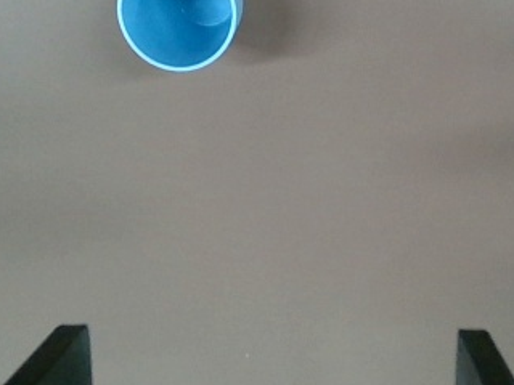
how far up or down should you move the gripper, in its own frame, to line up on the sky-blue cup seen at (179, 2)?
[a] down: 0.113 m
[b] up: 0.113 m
[b] up: 0.113 m
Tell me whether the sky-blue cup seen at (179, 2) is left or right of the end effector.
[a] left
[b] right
[a] left
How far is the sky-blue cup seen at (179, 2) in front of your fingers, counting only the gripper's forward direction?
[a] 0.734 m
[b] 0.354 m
[b] 0.354 m
